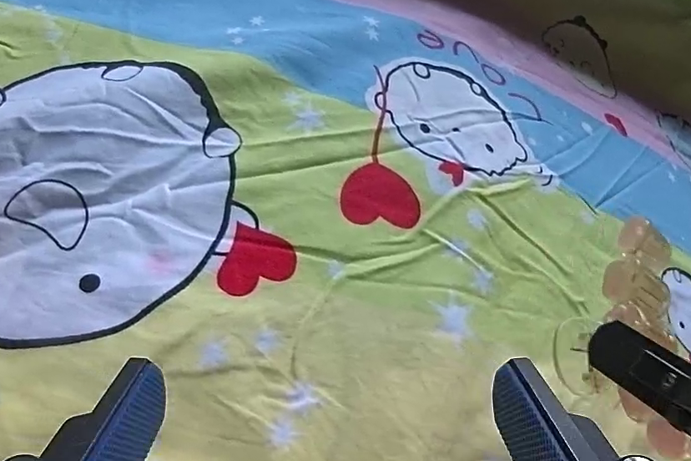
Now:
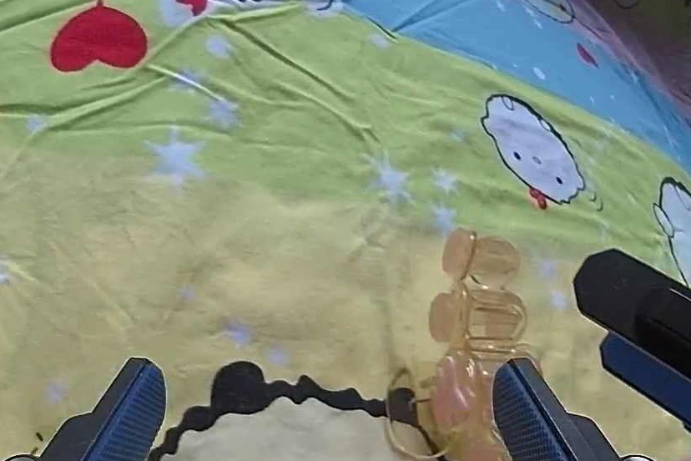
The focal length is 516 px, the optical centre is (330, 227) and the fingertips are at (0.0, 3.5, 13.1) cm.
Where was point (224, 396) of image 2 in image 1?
out of view
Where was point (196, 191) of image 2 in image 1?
[469, 349]
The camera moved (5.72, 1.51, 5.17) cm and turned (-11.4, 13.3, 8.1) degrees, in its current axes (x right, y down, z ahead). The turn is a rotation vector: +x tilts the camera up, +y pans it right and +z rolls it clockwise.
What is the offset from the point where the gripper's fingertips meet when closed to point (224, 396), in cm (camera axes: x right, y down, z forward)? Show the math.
Match in image 1: out of view, so can't triangulate
Estimated depth: about 14.4 cm
Right of the camera: about -3.1 cm
Down from the camera: about 5.0 cm
From the fingertips = (right, down, depth) - fingertips = (-3.1, 5.0, 14.4) - (0.0, 3.5, 13.1) = (-3.1, 1.5, 1.3) cm
Is that point where the fingertips would close? no
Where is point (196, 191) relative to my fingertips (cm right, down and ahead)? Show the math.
Match in image 1: (469, 349)
Lens distortion: small
With the camera's turn undone = (469, 349) rotated by (11.4, -13.3, -8.1) degrees = (352, 230)
Disparity in x = 352 - 196 = 156 px
Pixels from centre = 352 - 330 = 22 px
Depth = (focal length * move right - pixels from centre * move ahead) / disparity = (516 * 5.72 - 22 * 5.17) / 156 = (2951.52 - 113.74) / 156 = 2837.78 / 156 = 18.2 cm
Right of the camera: about -4.9 cm
Down from the camera: about -1.3 cm
From the fingertips = (right, down, depth) - fingertips = (-4.9, -1.3, 18.2) - (0.0, 3.5, 13.1) = (-4.9, -4.8, 5.1) cm
Is that point where the fingertips would close? no
